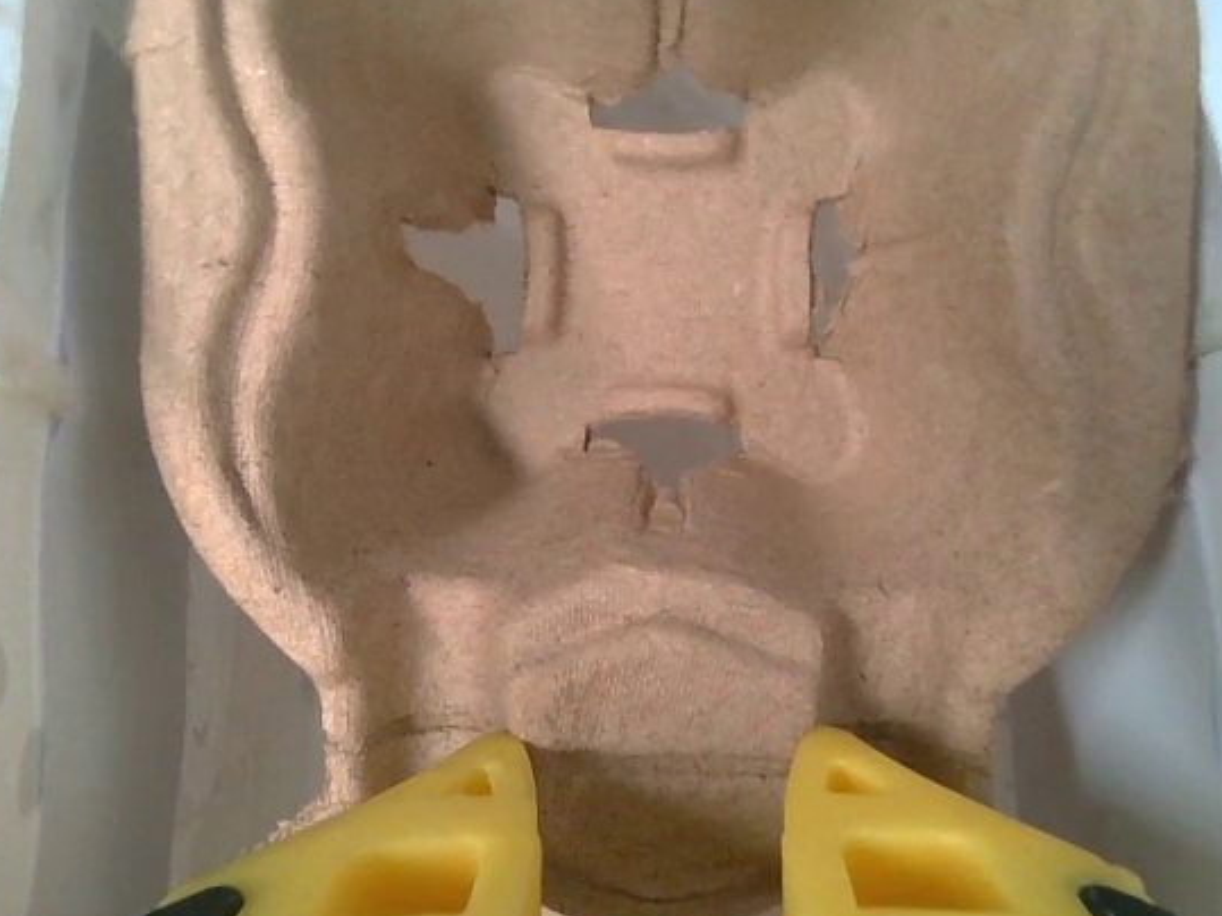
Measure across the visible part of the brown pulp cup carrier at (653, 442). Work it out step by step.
True size ≈ 10.1 cm
Edge pixels: (153, 442), (1189, 442)
Size in pixels = 1189 - 153 = 1036 px
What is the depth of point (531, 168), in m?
0.125
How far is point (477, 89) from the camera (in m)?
0.117
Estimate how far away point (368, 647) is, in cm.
9.1
